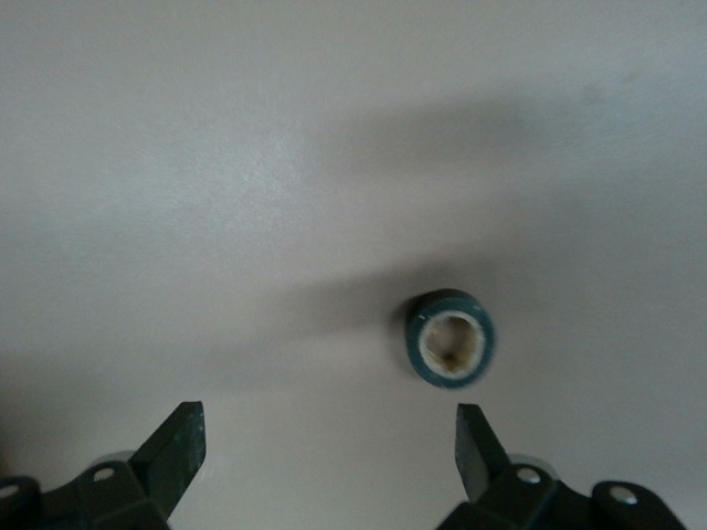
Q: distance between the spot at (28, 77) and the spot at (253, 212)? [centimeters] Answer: Approx. 13.6cm
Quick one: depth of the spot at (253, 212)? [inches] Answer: Approx. 9.4in
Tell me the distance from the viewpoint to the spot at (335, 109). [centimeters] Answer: Approx. 22.6cm
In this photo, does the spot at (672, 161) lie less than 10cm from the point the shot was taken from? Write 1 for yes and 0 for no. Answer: 0
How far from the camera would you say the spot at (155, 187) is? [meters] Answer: Approx. 0.236m
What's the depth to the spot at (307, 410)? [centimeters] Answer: Approx. 26.5cm
